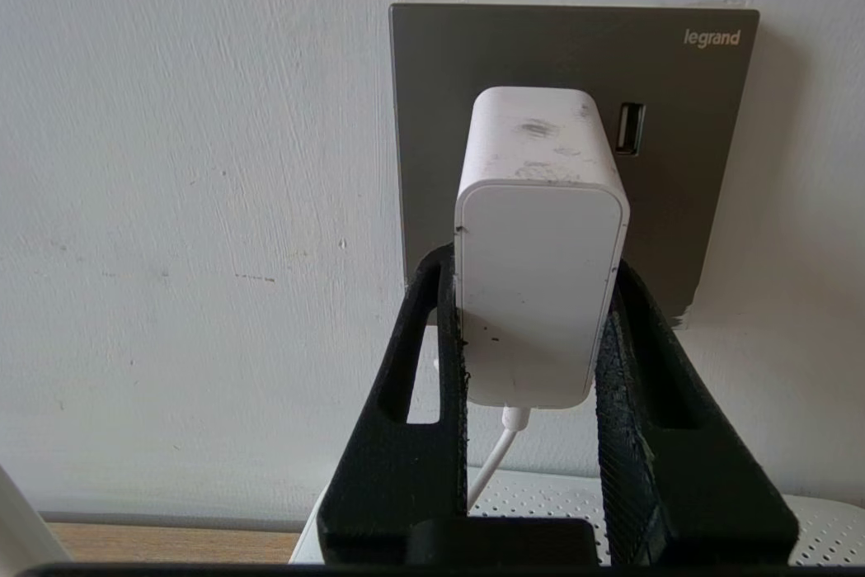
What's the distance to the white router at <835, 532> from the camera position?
7.2 inches
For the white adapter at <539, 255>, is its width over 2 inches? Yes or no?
no
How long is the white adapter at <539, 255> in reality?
2.9 inches
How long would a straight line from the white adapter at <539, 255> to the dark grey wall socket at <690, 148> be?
2.7 inches
